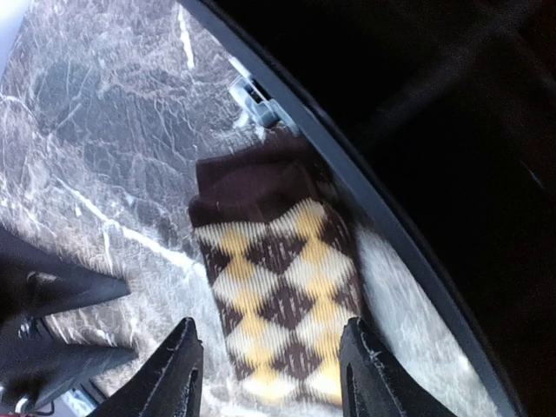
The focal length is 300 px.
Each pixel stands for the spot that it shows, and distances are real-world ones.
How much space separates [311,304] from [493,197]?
10.7 cm

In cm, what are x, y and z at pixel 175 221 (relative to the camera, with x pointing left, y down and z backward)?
(6.1, 0.9, -18.6)

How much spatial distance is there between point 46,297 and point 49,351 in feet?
0.18

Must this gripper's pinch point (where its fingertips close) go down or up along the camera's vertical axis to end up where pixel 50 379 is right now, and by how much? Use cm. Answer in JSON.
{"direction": "down", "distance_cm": 2.4}

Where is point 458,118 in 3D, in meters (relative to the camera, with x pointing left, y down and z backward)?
(-0.092, -0.043, -0.120)

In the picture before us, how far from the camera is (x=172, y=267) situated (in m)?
0.19

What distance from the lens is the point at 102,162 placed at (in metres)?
0.21

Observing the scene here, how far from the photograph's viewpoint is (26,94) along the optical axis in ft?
0.85

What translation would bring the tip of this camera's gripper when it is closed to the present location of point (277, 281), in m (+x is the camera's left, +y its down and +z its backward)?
(-0.004, -0.014, -0.055)

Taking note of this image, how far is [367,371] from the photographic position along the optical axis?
6.6 cm

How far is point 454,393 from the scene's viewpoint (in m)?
0.13

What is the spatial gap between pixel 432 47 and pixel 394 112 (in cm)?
7.3

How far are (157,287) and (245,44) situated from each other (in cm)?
17.4

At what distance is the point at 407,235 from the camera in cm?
7.0

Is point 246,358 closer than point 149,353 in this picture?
Yes

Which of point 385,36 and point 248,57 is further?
point 385,36

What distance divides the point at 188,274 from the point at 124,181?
8.3 cm

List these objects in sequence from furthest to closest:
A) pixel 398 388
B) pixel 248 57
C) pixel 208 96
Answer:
pixel 208 96
pixel 248 57
pixel 398 388

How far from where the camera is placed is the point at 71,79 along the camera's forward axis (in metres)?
0.22

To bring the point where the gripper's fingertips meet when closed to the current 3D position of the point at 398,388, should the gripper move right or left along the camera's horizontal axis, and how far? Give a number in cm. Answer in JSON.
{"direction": "right", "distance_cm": 2.9}

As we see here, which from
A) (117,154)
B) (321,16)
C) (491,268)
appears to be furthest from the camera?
(117,154)

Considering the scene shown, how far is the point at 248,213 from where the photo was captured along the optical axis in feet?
0.50

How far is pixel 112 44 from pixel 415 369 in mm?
320

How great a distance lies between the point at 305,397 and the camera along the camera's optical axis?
5.88 inches

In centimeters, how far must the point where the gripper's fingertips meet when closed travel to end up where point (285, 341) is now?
5.5

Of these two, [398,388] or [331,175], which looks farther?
[331,175]

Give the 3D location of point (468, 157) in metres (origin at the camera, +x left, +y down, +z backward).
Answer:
(-0.096, -0.024, -0.121)
